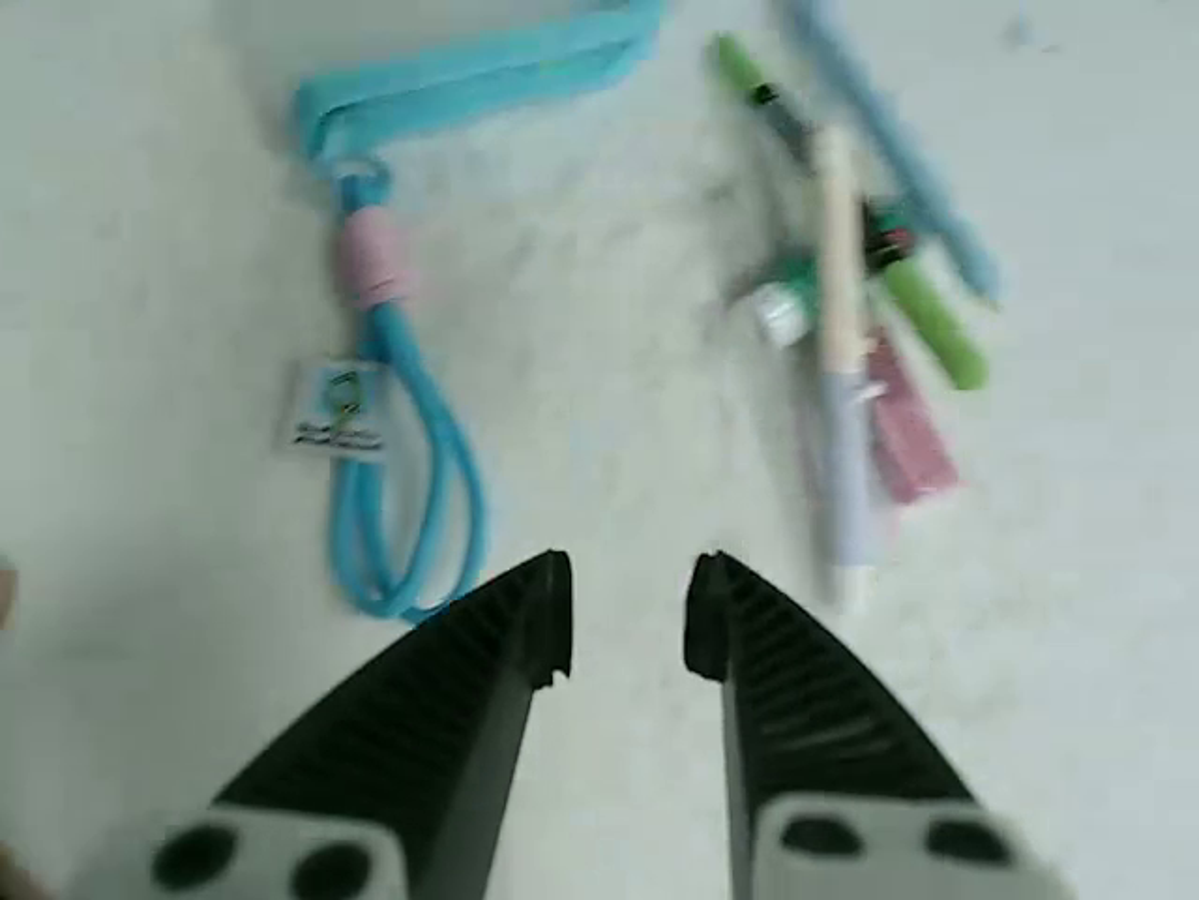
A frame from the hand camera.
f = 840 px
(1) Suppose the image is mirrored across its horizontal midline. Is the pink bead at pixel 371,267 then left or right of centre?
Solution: Left.
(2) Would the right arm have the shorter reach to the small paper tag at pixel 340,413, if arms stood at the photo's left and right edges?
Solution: No.
